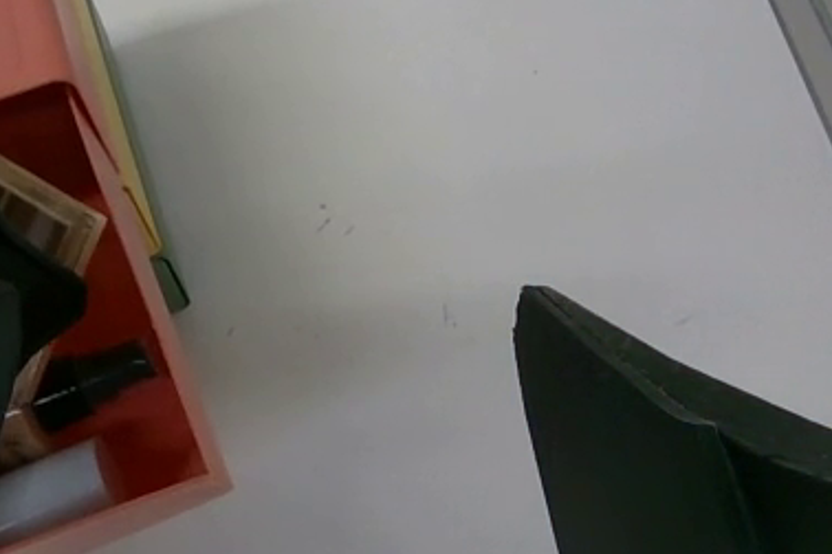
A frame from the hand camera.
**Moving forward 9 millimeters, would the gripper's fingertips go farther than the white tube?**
No

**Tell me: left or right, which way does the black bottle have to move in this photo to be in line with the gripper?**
right

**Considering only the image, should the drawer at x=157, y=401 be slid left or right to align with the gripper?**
right

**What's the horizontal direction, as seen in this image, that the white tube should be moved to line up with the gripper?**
right

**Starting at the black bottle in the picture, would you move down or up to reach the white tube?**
down

